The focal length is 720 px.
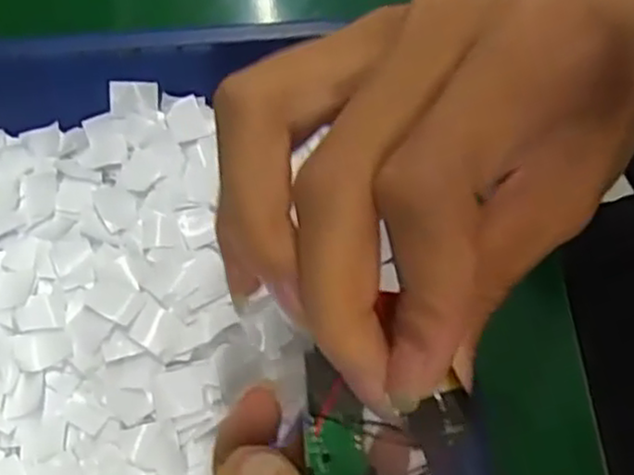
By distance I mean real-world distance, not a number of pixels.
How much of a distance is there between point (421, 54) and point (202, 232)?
0.455 feet

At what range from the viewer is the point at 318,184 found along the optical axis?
0.471 feet

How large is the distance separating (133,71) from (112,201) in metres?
0.060

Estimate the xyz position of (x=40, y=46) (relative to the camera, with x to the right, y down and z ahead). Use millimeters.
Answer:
(-115, -80, 289)

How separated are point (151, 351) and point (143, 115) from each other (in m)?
0.111

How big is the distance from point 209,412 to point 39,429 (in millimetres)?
58

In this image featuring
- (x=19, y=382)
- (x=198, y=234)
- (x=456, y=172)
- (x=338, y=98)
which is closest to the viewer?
(x=456, y=172)

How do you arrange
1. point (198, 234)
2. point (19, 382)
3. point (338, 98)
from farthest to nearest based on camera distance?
1. point (198, 234)
2. point (19, 382)
3. point (338, 98)

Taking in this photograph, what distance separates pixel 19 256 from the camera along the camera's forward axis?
25.8 centimetres

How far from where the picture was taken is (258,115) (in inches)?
6.10

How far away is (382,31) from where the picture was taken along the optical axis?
6.56 inches

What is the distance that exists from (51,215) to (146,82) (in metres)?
0.070

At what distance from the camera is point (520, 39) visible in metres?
0.144

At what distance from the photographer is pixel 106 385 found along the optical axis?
0.784 feet

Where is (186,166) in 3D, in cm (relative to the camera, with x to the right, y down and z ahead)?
(-5.3, -2.9, 28.9)

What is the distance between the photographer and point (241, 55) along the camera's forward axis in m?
0.302

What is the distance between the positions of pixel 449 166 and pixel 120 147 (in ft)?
0.632

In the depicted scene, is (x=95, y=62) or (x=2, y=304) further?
(x=95, y=62)

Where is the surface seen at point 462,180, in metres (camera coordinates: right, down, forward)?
(0.027, -0.011, 0.136)

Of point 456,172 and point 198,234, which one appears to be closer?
point 456,172

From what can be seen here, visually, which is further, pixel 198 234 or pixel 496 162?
pixel 198 234

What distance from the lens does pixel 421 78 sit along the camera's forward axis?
5.99 inches

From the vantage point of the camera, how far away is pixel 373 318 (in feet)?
0.494
